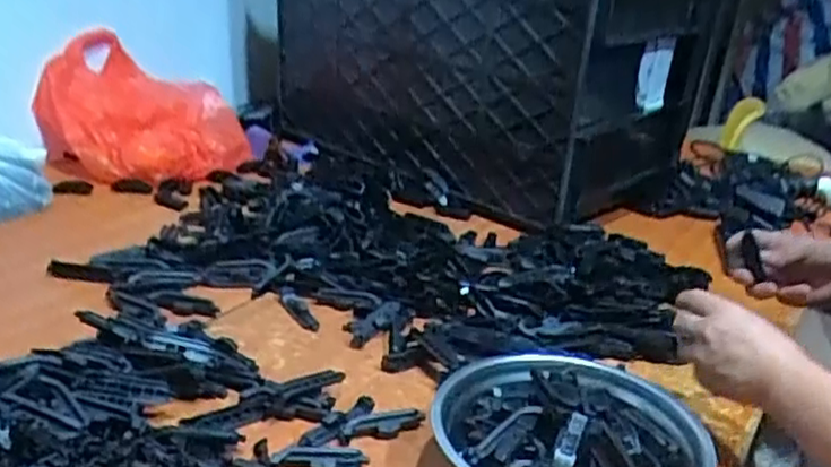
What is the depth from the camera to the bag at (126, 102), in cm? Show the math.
Edges: (44, 65), (235, 169)
Actual span across the view ≈ 32.4 cm
Apparent span = sqrt((235 - 44)^2 + (169 - 65)^2) = 217 px
Focal length ≈ 790 px
Distance from the camera = focal length * actual span / apparent span = 790 * 32.4 / 217 = 118.0 cm
